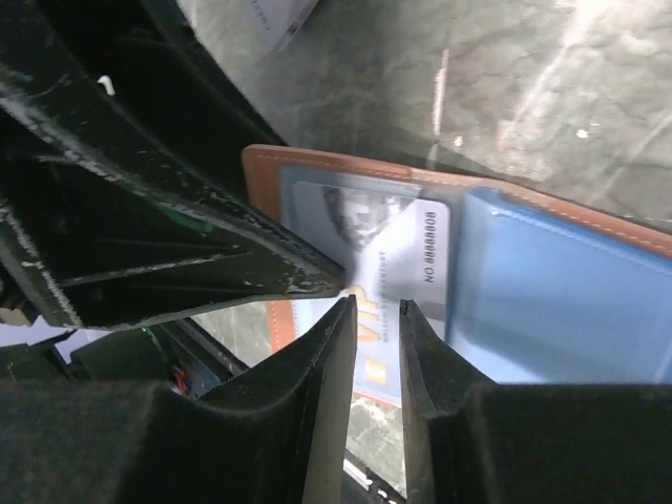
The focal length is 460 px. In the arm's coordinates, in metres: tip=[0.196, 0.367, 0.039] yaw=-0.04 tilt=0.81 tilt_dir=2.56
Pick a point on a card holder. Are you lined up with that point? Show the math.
Card holder: at (581, 310)
Going straight down, the gripper lands at: (393, 296)
Gap right in the image ≈ 0.058 m
Gap up in the image ≈ 0.013 m, ignoring height (the point only appears below the landing spot because of the viewpoint)
Image right, in the arm's axes = (cos(yaw), sin(yaw)) = (cos(-0.04), sin(-0.04)) = (0.999, -0.040)
Image up, in the arm's axes = (-sin(yaw), cos(yaw)) = (0.040, 0.999)
Move = gap right × image right + gap up × image up = 0.058 × (0.999, -0.040) + 0.013 × (0.040, 0.999) = (0.058, 0.011) m
Goal = tip + move = (0.196, 0.367) + (0.058, 0.011) = (0.254, 0.378) m
Length of the move = √(0.058² + 0.011²) = 0.059 m
Lined up (within 0.02 m)? 0.059 ≥ 0.02, so no
